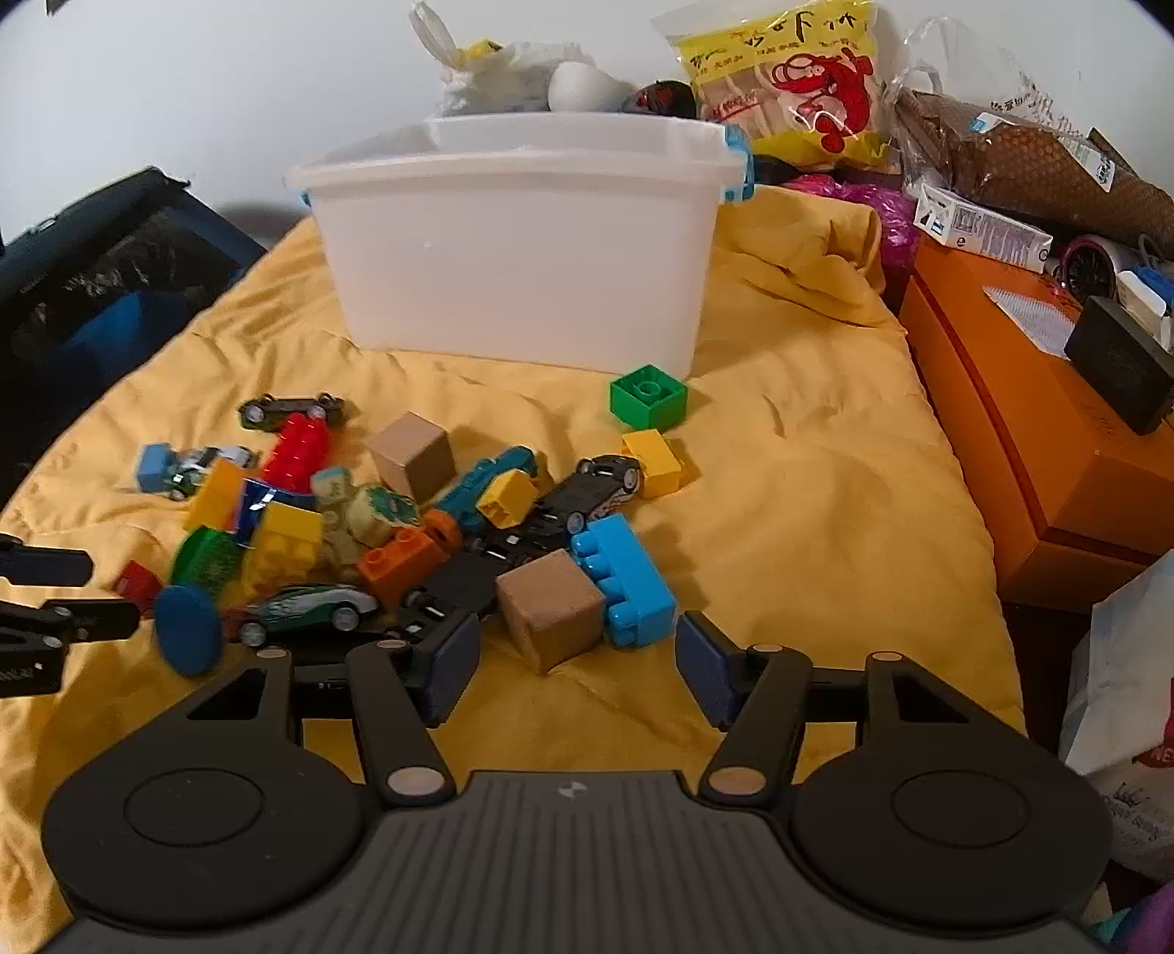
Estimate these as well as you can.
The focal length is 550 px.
By true physical size, the smaller of the white plastic bin at pixel (519,236) and the wooden block at pixel (552,607) is the wooden block.
The white plastic bin at pixel (519,236) is the target; the vertical direction the yellow brick at pixel (650,448) needs to travel in the image is up.
Looking at the image, the wooden block at pixel (552,607) is positioned relative to the yellow brick at pixel (650,448) in this vertical direction: down.
